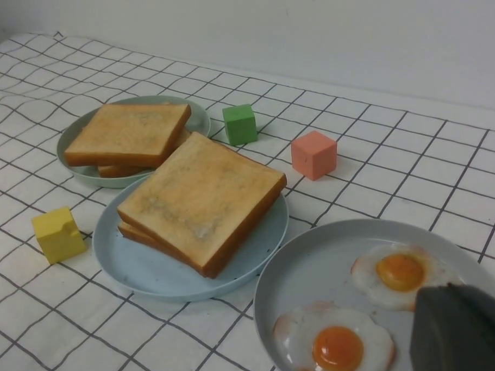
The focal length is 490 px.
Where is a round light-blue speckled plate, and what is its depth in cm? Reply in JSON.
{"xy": [151, 273], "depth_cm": 45.0}
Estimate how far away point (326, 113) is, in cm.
64.1
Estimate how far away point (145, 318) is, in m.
0.412
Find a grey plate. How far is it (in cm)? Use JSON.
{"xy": [306, 275], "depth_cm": 42.8}
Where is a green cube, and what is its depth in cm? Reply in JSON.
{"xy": [238, 114], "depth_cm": 59.1}
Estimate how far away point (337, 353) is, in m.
0.355
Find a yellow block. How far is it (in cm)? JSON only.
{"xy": [60, 239], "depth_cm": 46.4}
